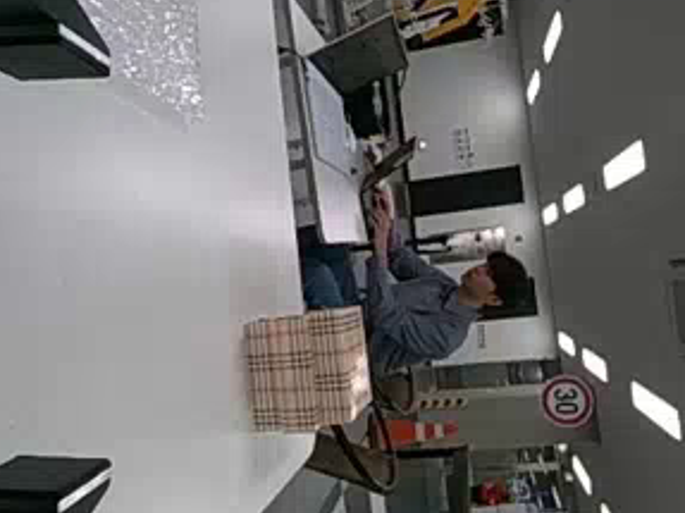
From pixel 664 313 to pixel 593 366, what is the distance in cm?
302.0

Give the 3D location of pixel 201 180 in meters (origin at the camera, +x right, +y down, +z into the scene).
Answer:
(-0.120, -0.065, 0.448)

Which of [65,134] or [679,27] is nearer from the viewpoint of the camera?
[65,134]

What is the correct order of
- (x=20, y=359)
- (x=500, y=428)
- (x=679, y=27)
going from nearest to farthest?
(x=20, y=359) < (x=679, y=27) < (x=500, y=428)

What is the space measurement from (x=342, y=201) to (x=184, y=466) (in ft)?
3.751

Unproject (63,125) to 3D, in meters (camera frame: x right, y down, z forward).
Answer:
(-0.155, -0.073, 0.293)

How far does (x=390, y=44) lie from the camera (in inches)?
52.03

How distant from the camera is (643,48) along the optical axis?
4257 mm

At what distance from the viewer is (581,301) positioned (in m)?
7.511

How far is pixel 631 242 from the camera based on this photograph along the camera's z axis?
5.061 meters

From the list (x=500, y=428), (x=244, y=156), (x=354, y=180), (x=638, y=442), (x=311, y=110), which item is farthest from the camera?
(x=500, y=428)

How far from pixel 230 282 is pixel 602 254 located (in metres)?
6.512

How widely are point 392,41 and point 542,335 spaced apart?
963.0cm

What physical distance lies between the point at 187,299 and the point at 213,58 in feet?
0.825

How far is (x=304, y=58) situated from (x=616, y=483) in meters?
7.282

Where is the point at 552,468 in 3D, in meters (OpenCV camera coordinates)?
(4.033, 4.089, 9.713)

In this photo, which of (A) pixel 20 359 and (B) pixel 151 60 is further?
(B) pixel 151 60

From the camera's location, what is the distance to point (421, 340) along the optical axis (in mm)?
1884

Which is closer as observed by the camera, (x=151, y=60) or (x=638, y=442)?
(x=151, y=60)

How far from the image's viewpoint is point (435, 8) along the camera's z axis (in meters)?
6.015

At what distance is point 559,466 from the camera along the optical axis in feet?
31.713

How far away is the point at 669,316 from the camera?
4298 mm

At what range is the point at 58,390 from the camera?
0.269m
